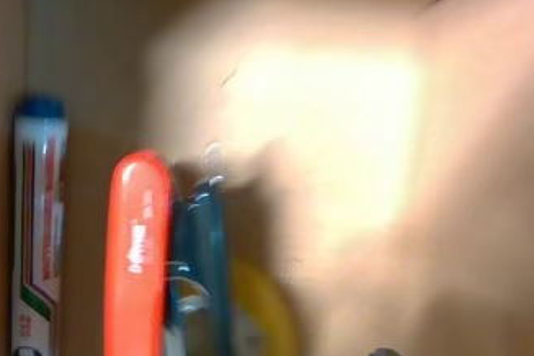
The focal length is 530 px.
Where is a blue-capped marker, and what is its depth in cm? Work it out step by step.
Location: (36, 270)
Edges: (12, 252), (61, 253)
Apparent size = sqrt((61 - 12)^2 + (253 - 252)^2) = 49 px
True size ≈ 1.5 cm
Depth = focal length * true size / apparent size = 530 * 1.5 / 49 = 16.2 cm
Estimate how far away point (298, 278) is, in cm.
18.8
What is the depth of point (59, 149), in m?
0.167
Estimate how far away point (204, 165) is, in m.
0.181
